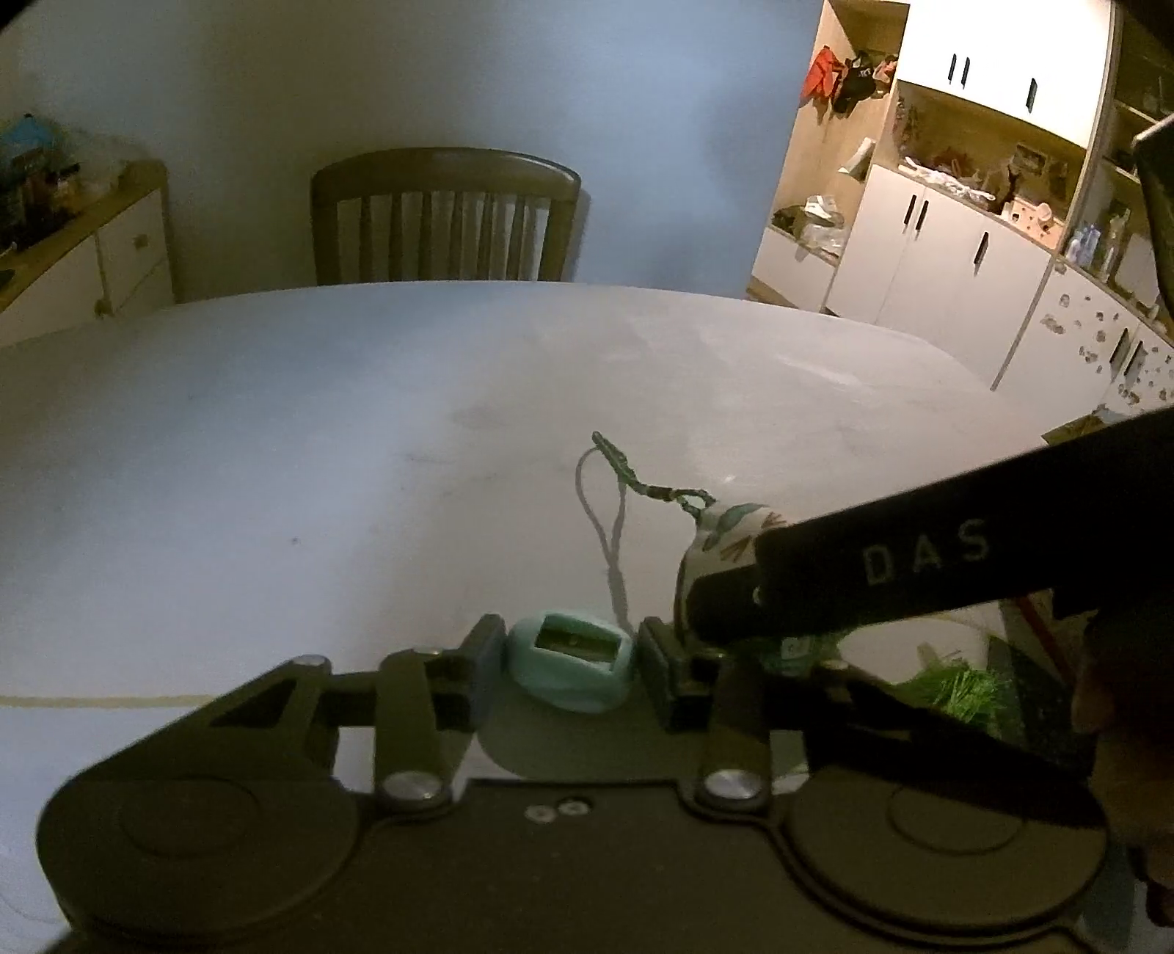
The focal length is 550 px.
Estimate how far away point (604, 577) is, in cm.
19.9
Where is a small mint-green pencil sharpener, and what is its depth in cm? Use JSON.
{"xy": [573, 661], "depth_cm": 14.3}
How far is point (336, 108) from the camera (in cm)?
68.6
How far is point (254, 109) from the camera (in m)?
0.623
